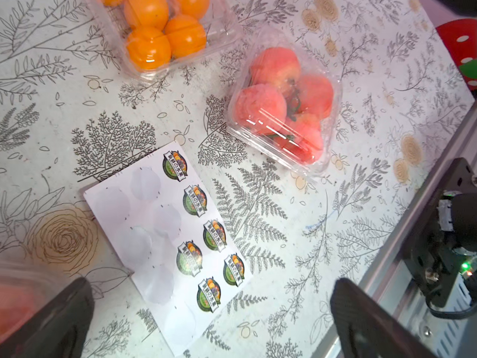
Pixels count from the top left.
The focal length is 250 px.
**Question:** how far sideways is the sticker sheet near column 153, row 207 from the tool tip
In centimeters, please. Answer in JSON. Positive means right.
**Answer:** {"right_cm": -4.3}

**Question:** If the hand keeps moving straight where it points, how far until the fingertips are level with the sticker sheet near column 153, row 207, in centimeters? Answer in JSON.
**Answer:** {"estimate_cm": 7.5}

